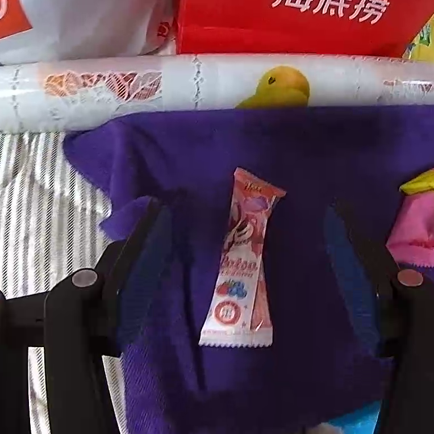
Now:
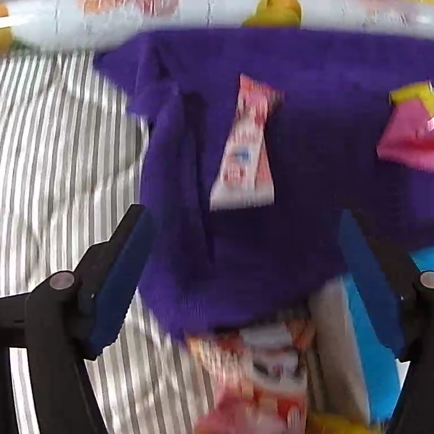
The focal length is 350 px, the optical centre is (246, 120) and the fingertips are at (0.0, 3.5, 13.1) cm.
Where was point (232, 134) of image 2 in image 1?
[225, 258]
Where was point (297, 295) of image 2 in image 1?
[294, 429]
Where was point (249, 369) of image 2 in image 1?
out of view
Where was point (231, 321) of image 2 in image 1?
out of view
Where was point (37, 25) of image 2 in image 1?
out of view
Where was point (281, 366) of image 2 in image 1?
out of view
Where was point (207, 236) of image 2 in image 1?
[197, 364]
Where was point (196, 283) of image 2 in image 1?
[188, 425]
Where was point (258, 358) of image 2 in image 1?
out of view
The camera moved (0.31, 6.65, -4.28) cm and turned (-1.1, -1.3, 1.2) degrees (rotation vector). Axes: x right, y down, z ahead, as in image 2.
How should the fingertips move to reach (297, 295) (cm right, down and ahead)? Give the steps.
Same point in image 1: (294, 429)
Lens distortion: too large to triangulate
Depth by eye ≈ 17.6 cm
Right of the camera ≈ 2.8 cm
Down from the camera ≈ 9.8 cm
Offset = (right, down, depth) − fingertips = (2.8, 9.8, 17.6) − (0.0, 3.5, 13.1) = (2.8, 6.3, 4.5) cm
Between the fingers? no
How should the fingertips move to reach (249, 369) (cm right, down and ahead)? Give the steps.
Same point in image 1: out of view, so can't triangulate
Depth by eye ≈ 13.9 cm
Right of the camera ≈ 0.1 cm
Down from the camera ≈ 12.1 cm
Offset = (right, down, depth) − fingertips = (0.1, 12.1, 13.9) − (0.0, 3.5, 13.1) = (0.1, 8.6, 0.8) cm
Between the fingers? no
